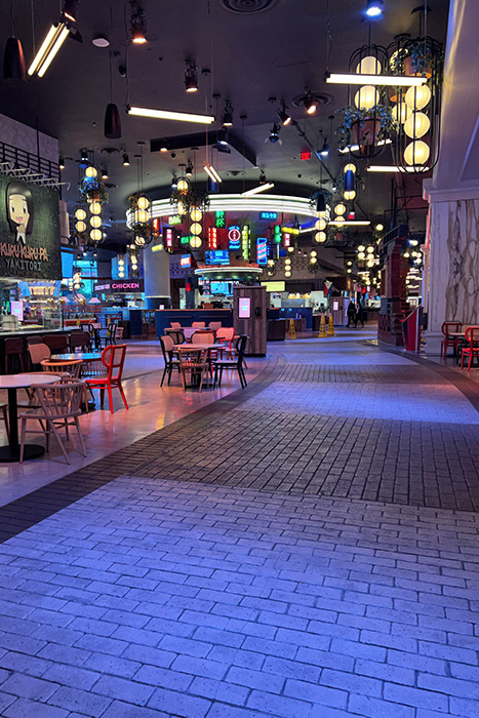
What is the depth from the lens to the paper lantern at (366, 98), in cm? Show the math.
Edge pixels: (354, 98), (379, 98)
Actual span across the line of sight ≈ 30.2 cm
Span in pixels = 379 - 354 = 25 px
Focal length ≈ 490 px
Distance = focal length × actual span / span in pixels = 490 × 30.2 / 25 = 591.9 cm
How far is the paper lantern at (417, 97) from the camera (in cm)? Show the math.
Edge pixels: (404, 97), (431, 97)
Actual span across the line of sight ≈ 29.9 cm
Span in pixels = 431 - 404 = 27 px
Distance = focal length × actual span / span in pixels = 490 × 29.9 / 27 = 542.6 cm
